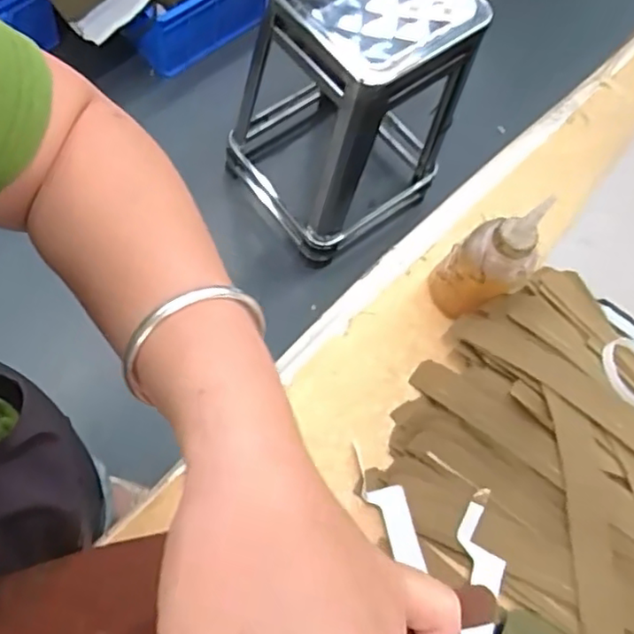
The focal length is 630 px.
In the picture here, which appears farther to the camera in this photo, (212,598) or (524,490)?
(524,490)

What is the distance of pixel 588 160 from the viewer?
70.1 cm

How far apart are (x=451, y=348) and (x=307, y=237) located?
2.649 ft

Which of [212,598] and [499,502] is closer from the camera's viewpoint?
[212,598]

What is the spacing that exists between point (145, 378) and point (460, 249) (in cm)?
39.1

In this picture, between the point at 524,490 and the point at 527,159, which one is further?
the point at 527,159

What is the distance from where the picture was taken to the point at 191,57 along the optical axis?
156.5 cm

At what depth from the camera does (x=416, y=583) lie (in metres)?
0.235

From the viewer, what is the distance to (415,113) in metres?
1.393

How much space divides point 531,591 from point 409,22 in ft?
2.879

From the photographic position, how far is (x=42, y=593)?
30.8 centimetres

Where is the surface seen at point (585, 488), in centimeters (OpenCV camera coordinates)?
(20.0, 13.1, 52.7)

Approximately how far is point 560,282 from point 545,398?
116 millimetres

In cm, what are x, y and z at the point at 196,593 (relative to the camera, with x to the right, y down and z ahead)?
(-3.5, 7.9, 17.8)

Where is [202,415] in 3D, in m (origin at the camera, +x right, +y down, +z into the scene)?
(-0.038, 0.032, 0.200)

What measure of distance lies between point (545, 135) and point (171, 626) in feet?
2.119

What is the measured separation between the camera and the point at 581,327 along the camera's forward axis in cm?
58.3

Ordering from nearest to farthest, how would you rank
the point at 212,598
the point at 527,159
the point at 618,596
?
the point at 212,598 → the point at 618,596 → the point at 527,159

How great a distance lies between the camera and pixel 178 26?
1.530 m

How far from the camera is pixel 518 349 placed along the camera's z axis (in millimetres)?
565

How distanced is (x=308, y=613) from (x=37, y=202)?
0.660 ft

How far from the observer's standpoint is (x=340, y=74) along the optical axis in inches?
40.04

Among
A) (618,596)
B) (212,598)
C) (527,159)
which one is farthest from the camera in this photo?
(527,159)
